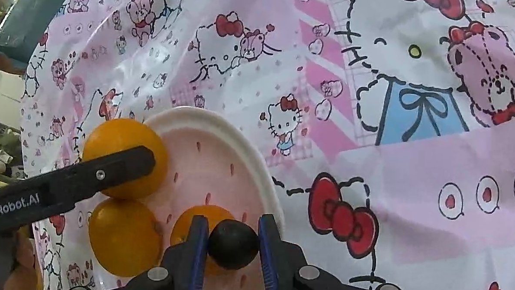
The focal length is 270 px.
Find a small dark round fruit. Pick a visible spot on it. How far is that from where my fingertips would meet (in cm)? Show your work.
Where the fingertips would meet: pixel (235, 230), depth: about 12.9 cm
Small dark round fruit: pixel (233, 242), depth: about 11.0 cm
Forward = object depth - fingertip depth = 11.0 - 12.9 = -1.9 cm
Right of the fingertips: about -0.1 cm
Down from the fingertips: about 0.0 cm
Straight-line distance = sqrt(forward^2 + right^2 + down^2) = sqrt((-1.9)^2 + (-0.1)^2 + 0.0^2) = 1.9 cm
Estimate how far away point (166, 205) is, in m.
0.210
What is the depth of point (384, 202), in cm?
11.3
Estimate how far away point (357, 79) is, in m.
0.140
